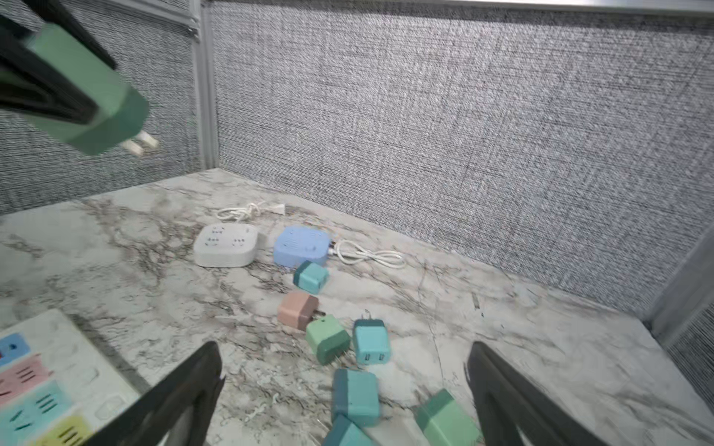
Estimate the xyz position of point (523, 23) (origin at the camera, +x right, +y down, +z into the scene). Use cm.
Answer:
(32.4, -32.3, 45.4)

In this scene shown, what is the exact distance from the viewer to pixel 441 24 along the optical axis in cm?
50.6

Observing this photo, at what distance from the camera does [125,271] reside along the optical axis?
1.256ft

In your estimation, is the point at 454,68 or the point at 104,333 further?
the point at 454,68

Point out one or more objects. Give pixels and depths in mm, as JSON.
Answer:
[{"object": "table", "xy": [541, 348], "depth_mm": 375}]

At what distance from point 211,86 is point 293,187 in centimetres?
39.4

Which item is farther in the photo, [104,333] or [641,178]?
[641,178]

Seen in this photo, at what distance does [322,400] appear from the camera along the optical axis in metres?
0.267

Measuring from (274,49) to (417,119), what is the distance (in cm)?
42.3

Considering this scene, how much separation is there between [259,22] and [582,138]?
30.73 inches

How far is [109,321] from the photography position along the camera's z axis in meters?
0.309

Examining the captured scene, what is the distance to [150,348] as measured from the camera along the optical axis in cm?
28.9

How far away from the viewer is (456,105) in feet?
1.775

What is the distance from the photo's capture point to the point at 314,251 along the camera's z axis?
1.475 ft

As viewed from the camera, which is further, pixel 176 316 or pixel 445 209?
pixel 445 209

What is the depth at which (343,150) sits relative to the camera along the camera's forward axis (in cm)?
68.4

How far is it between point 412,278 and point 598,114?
0.435 meters

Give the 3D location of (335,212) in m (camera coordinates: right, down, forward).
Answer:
(-0.029, -0.004, 0.679)
